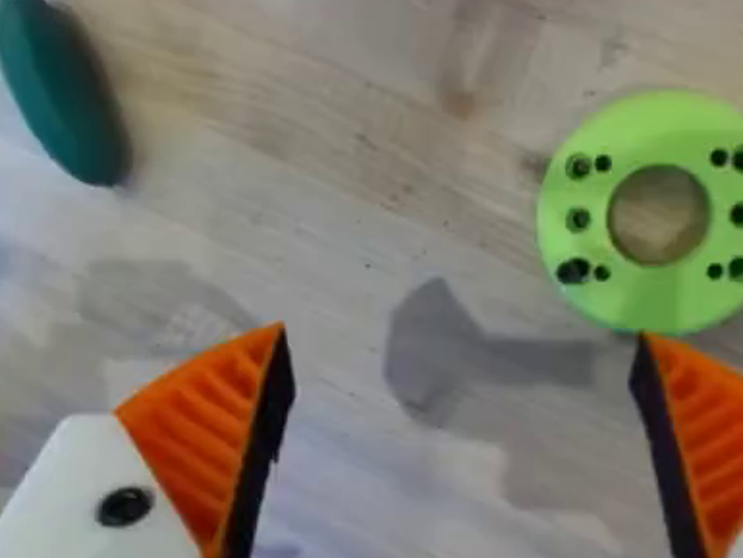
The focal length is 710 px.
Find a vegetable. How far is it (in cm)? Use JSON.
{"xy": [56, 85], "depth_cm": 30.6}
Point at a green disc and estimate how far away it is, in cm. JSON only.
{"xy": [660, 213], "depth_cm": 27.7}
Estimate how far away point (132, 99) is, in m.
0.326
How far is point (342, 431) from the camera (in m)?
0.322
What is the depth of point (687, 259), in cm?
26.3
